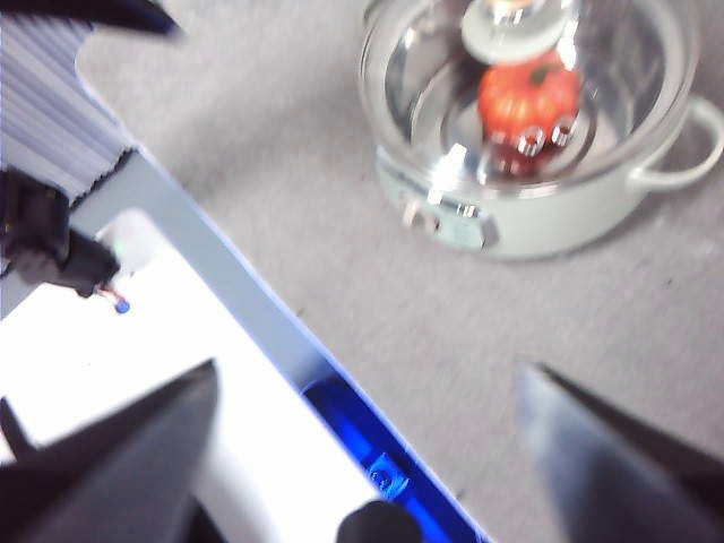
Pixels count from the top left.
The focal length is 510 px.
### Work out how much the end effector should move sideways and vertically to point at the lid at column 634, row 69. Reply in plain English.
Correction is 21.4 cm right and 7.4 cm up.

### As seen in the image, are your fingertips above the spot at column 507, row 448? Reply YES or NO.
YES.

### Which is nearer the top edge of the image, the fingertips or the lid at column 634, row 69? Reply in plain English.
The lid at column 634, row 69 is closer to the top edge than the fingertips.

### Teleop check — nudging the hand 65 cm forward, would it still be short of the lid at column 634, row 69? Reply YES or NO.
NO.

